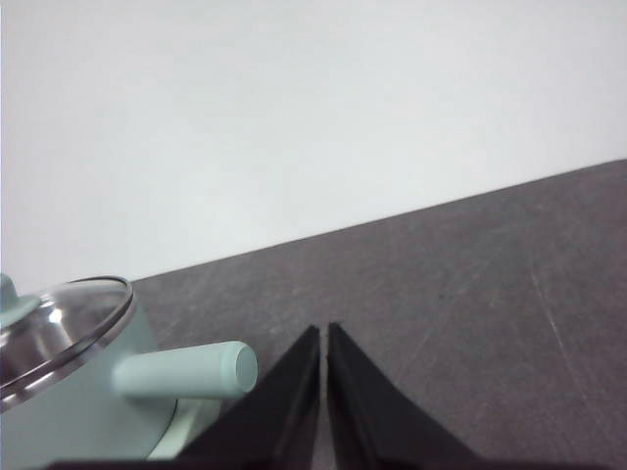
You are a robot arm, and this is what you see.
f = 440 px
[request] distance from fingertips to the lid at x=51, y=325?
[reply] 11.2in
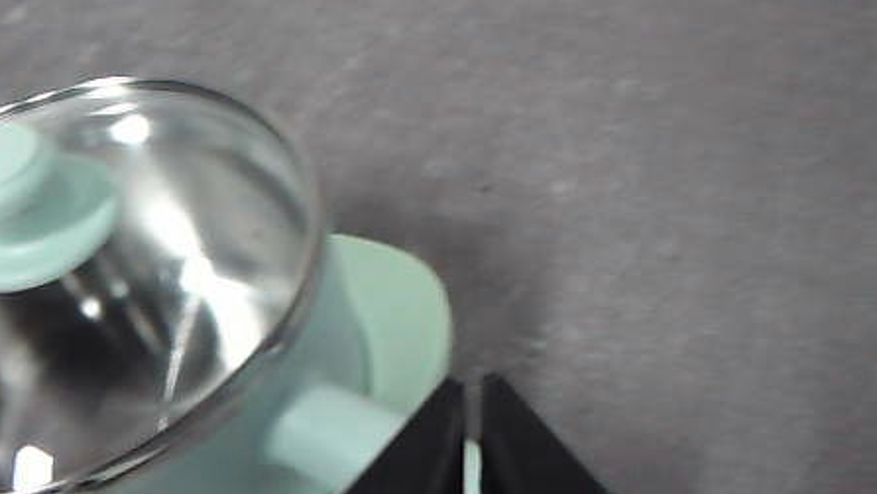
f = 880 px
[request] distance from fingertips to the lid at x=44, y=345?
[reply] 8.7in
